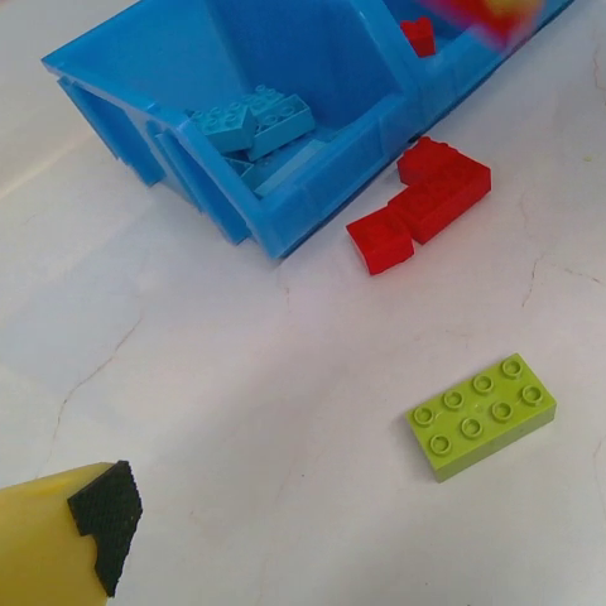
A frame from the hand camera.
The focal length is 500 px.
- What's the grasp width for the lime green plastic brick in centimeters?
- 3 cm
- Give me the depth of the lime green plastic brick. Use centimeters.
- 23 cm
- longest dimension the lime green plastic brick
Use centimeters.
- 6 cm
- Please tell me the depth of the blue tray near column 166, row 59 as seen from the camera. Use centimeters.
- 42 cm
